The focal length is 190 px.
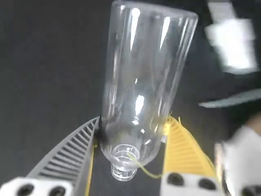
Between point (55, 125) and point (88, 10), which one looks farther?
point (55, 125)

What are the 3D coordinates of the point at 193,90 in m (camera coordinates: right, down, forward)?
(0.071, -0.005, 0.196)

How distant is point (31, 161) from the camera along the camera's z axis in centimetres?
30.8

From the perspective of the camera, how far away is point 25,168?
318mm

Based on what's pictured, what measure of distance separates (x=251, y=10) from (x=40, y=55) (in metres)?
0.239

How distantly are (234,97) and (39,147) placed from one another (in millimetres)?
279

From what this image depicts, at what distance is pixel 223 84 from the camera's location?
0.185 metres

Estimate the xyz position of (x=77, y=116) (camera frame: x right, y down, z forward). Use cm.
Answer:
(-6.6, 2.9, 25.4)

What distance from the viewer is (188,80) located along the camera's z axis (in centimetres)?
19.5

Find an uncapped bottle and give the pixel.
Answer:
(142, 81)

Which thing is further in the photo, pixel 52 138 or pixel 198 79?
pixel 52 138

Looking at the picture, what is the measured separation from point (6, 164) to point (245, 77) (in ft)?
1.277

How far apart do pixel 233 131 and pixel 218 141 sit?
0.73 inches

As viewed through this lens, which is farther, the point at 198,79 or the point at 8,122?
the point at 8,122

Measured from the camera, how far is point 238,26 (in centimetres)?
15.6

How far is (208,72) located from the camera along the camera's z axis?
0.187m

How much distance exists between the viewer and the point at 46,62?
0.247 m

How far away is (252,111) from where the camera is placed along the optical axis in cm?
18.2
